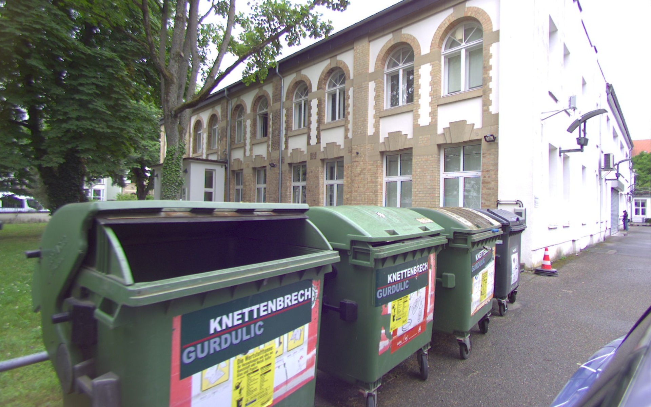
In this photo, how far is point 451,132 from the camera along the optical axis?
31.8 feet

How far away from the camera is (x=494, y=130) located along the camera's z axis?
892 centimetres

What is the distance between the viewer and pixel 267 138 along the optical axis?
16213mm

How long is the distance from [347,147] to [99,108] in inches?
343

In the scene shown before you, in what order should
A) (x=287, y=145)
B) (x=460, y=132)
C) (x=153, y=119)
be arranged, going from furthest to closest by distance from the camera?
1. (x=287, y=145)
2. (x=153, y=119)
3. (x=460, y=132)

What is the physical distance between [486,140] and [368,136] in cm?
398

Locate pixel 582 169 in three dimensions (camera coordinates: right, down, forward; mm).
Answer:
(9567, -1060, 12318)

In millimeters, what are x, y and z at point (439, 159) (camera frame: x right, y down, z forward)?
(3548, -1146, 10102)

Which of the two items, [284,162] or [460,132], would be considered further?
[284,162]

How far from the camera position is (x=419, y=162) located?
1043cm

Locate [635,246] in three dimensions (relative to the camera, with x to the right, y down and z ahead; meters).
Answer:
(13.91, 2.00, 14.88)

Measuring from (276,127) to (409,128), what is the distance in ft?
22.7

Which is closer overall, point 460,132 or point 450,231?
point 450,231

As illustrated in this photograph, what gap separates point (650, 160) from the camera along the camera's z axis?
225ft

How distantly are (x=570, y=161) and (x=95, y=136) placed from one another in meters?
17.5

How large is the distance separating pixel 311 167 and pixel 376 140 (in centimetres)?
339

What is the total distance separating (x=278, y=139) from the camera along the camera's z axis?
15369 millimetres

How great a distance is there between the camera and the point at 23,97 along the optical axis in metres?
11.2

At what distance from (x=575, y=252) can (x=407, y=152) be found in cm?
683

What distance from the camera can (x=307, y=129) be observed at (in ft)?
46.7

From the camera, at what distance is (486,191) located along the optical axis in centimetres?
927

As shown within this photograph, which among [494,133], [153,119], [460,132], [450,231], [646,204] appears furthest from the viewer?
[646,204]

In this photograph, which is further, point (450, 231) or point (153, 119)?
point (153, 119)
